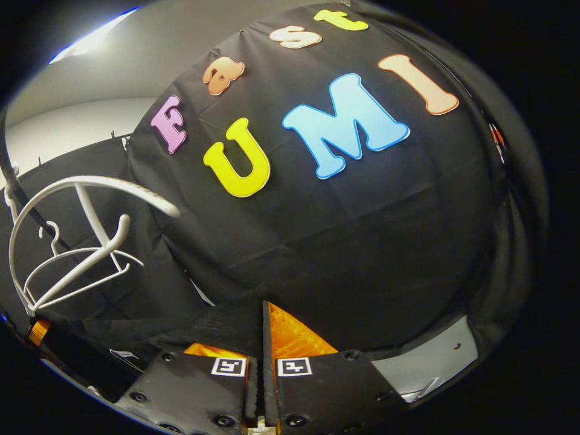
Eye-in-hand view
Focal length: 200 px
Input: What is the distance between the camera and the point at (x=298, y=117)?
Output: Approximately 21.6 in.
Input: What is the distance between the camera and the point at (x=421, y=248)?
Output: Approximately 20.5 in.
Input: What is the distance between the camera and the point at (x=320, y=288)?
Output: Approximately 26.7 in.
Input: What is the distance between the camera and the point at (x=319, y=298)?
Output: Approximately 27.1 in.
Input: What is the distance between the camera and the point at (x=191, y=269)?
Output: Approximately 34.1 in.
Input: What is the distance between the camera and the point at (x=280, y=113)?
Output: Approximately 22.4 in.
Input: The point at (x=254, y=266) is how far from the camera?
Output: Approximately 29.3 in.
